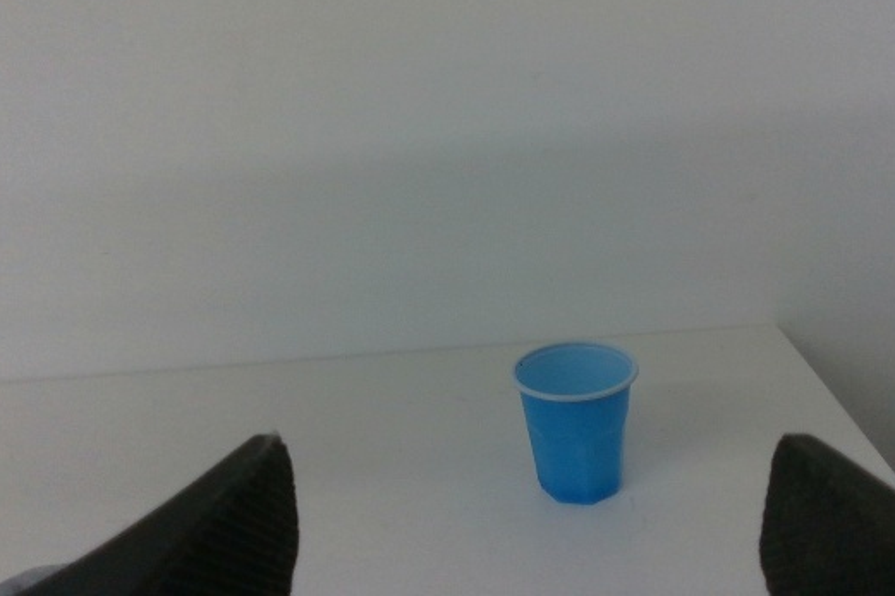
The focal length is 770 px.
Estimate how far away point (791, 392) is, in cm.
53.9
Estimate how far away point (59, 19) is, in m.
0.58
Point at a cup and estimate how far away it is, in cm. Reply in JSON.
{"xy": [576, 423], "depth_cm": 41.0}
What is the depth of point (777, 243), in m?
0.62
